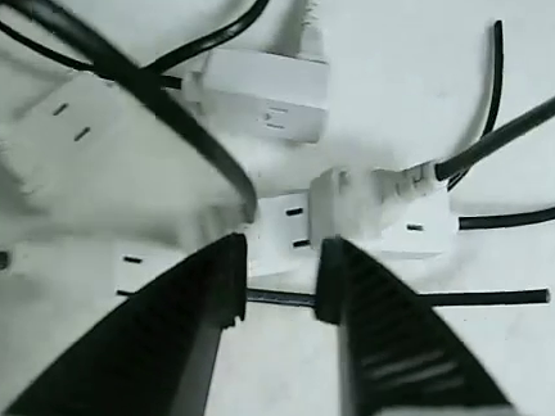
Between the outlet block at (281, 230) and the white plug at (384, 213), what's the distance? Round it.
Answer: They're about 0.04 metres apart.
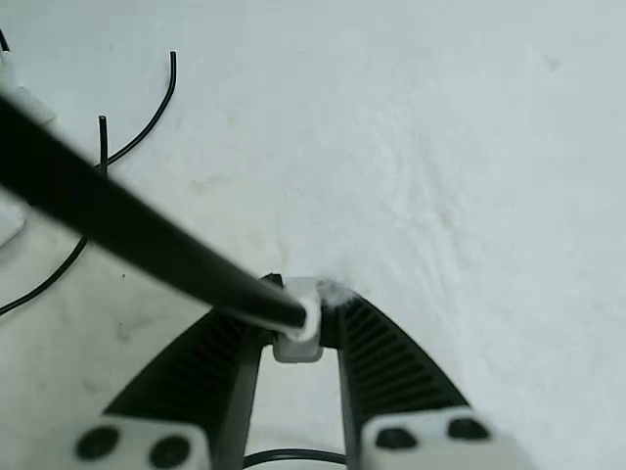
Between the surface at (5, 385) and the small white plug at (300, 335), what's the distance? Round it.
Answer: They're about 0.20 metres apart.
